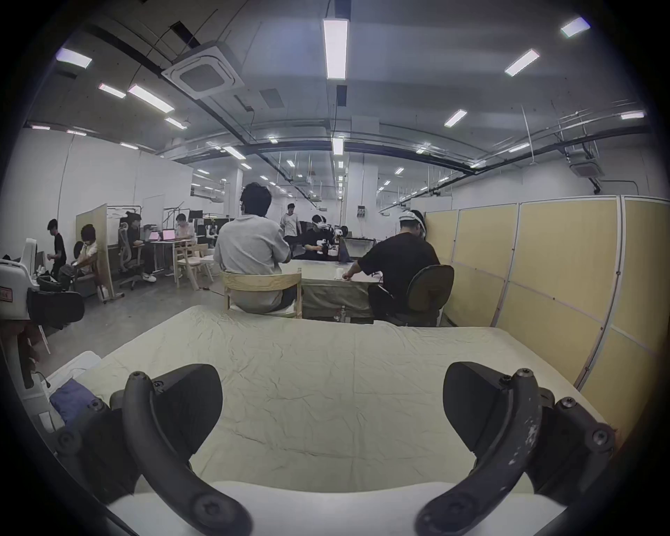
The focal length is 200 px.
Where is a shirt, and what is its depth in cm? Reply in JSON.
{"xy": [403, 254], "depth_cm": 138.7}
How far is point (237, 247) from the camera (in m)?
1.036
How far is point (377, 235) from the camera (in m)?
6.612
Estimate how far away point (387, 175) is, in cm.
730.9
